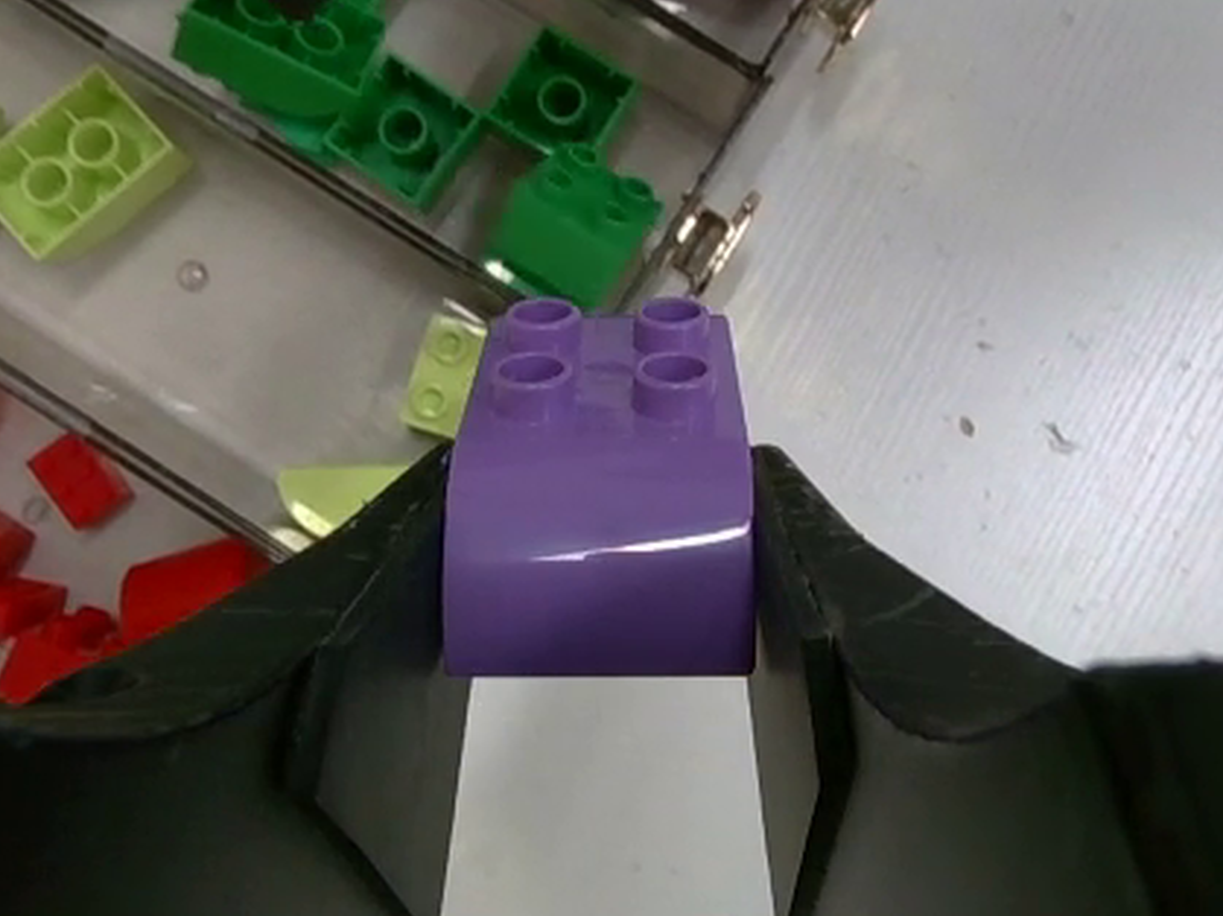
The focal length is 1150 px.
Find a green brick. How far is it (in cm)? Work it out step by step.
Pixel: (89, 161)
Opposite edges: (10, 229), (141, 114)
Apparent size = √((141 - 10)² + (229 - 114)²) = 174 px
Physical size ≈ 4.7 cm
Distance from the camera = focal length · physical size / apparent size = 1150 · 4.7 / 174 = 31.1 cm
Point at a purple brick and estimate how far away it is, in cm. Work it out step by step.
Pixel: (599, 474)
Opposite edges: (448, 488), (751, 488)
Apparent size = 751 - 448 = 303 px
Physical size ≈ 3.2 cm
Distance from the camera = focal length · physical size / apparent size = 1150 · 3.2 / 303 = 12.1 cm
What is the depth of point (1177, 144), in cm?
34.7
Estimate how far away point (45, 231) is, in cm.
30.9
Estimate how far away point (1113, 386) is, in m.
0.339
